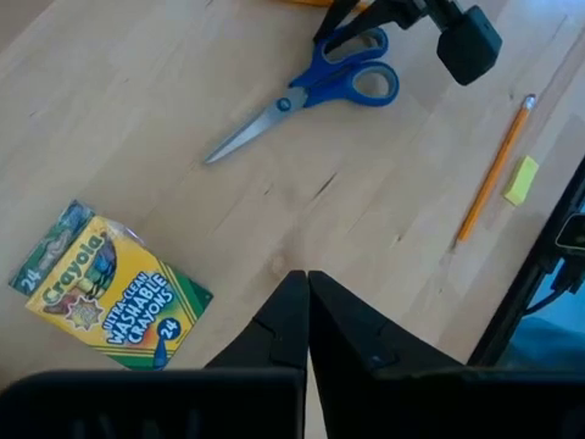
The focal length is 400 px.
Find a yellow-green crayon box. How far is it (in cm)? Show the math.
Location: (105, 290)
Endpoints: (39, 242), (182, 341)
Apparent size = sqrt((182 - 39)^2 + (341 - 242)^2) = 174 px
Actual size: about 11.8 cm
Depth = focal length * actual size / apparent size = 400 * 11.8 / 174 = 27.1 cm
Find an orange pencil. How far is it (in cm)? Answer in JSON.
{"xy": [529, 101], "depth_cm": 40.7}
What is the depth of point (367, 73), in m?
0.347
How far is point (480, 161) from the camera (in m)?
0.390
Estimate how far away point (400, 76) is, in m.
0.359
